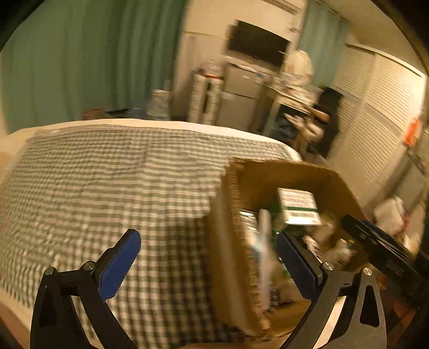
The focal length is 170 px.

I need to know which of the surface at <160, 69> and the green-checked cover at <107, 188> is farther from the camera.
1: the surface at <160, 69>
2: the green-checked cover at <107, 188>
1: the surface at <160, 69>
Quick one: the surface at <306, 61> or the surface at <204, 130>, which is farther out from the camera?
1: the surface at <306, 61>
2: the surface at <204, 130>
1: the surface at <306, 61>
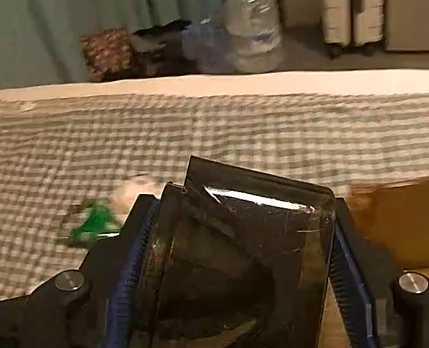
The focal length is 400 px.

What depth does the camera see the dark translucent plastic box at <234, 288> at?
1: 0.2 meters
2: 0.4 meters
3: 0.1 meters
3: 0.1 meters
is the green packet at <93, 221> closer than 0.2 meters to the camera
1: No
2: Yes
1: No
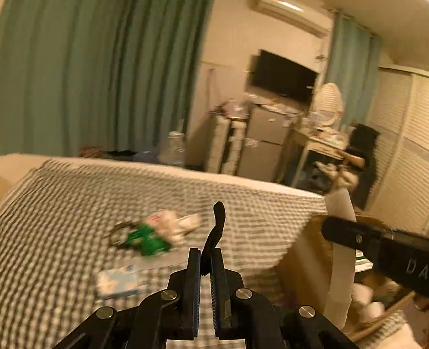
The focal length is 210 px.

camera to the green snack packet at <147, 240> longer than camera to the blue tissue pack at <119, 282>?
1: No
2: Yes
2: Yes
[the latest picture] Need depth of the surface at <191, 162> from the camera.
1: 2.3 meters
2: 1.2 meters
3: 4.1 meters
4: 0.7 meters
1: 2.3 meters
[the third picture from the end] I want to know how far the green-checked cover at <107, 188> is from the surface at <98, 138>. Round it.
0.2 meters
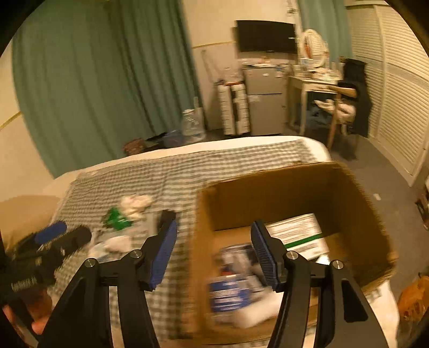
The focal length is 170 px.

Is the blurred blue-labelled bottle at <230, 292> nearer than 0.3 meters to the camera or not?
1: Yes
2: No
1: Yes
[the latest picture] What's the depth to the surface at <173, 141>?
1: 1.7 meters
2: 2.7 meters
1: 1.7 meters
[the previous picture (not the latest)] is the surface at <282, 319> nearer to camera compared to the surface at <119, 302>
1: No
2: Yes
2: Yes
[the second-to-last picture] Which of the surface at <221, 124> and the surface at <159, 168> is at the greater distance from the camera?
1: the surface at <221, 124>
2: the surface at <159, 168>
1: the surface at <221, 124>
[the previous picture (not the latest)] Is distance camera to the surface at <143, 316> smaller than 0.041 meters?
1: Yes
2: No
2: No
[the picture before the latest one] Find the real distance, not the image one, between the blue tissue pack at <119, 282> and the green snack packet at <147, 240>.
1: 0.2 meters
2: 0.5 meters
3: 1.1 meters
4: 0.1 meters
4: 0.1 meters
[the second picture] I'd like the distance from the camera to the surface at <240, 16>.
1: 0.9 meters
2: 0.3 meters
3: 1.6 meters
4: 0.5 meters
3: 1.6 meters
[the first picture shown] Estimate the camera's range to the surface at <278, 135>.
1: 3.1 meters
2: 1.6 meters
2: 1.6 meters
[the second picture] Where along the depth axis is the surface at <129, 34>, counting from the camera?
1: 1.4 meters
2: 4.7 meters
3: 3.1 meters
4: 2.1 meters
4: 2.1 meters
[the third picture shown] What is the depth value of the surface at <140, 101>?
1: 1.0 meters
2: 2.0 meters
2: 2.0 meters
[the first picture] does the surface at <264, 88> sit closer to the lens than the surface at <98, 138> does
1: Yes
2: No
2: No
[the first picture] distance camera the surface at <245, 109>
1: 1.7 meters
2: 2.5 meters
1: 1.7 meters
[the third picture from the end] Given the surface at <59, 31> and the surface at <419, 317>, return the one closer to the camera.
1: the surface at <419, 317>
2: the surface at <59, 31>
1: the surface at <419, 317>
